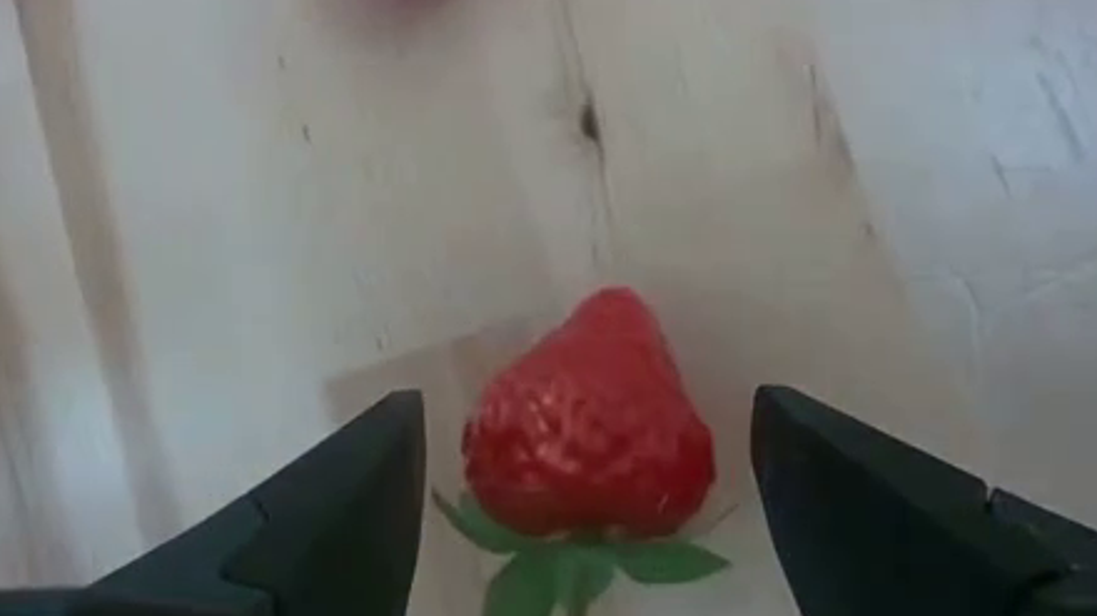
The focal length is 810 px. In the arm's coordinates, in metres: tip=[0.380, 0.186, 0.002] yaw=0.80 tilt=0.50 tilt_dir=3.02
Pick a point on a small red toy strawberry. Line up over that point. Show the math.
Small red toy strawberry: at (587, 440)
Going straight down, the gripper lands at: (591, 416)
Error right in the image ≈ 0.003 m
Error up in the image ≈ 0.000 m
Image right, in the arm's axes = (cos(yaw), sin(yaw)) = (cos(0.80), sin(0.80)) = (0.697, 0.717)
Image up, in the arm's axes = (-sin(yaw), cos(yaw)) = (-0.717, 0.697)
Move = error right × image right + error up × image up = 0.003 × (0.697, 0.717) + 0.000 × (-0.717, 0.697) = (0.002, 0.002) m
Target = tip + move = (0.380, 0.186) + (0.002, 0.002) = (0.382, 0.188) m
Length of the move = √(0.002² + 0.002²) = 0.003 m
Already lined up (within 0.02 m)? 0.003 < 0.02, so yes
